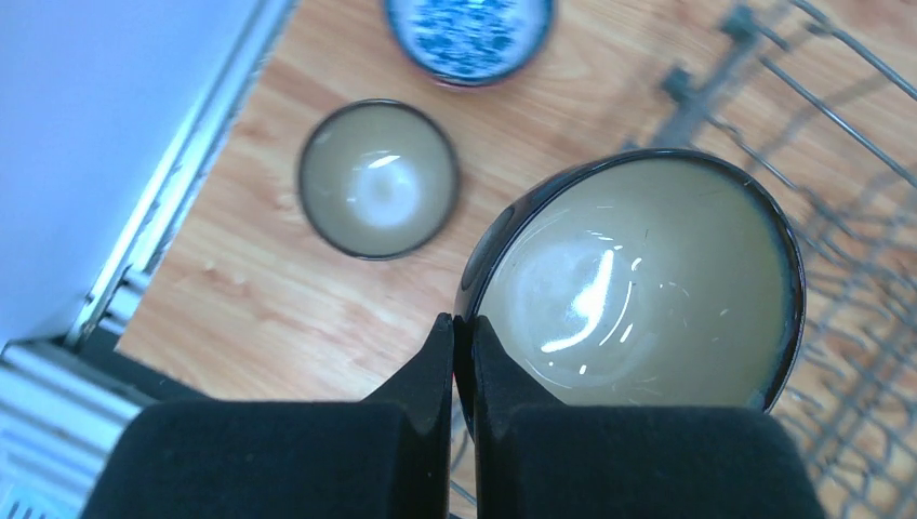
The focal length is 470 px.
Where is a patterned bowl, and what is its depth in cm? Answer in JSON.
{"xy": [469, 40], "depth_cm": 36.1}
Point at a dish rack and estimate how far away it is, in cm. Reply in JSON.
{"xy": [826, 146], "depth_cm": 39.7}
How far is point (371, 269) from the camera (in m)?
0.378
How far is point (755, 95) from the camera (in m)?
0.396
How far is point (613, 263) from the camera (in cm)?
18.0
